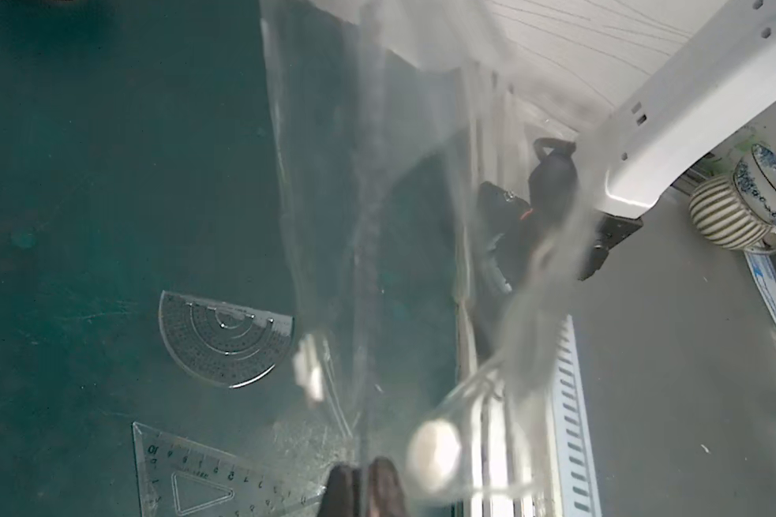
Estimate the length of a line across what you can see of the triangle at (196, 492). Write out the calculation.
Physical span ~ 3.3 cm
Opposite edges: (173, 494), (231, 490)
Span in the image = sqrt((231 - 173)**2 + (494 - 490)**2) = 58 px
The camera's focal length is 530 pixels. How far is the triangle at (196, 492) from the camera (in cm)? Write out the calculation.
Depth = focal length * physical span / span in the image = 530 * 3.3 / 58 = 30.2 cm
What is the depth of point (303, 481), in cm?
34.6
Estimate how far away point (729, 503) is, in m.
0.516
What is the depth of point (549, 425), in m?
0.462
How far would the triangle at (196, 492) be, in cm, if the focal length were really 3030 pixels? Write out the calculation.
Depth = focal length * physical span / span in the image = 3030 * 3.3 / 58 = 172.4 cm
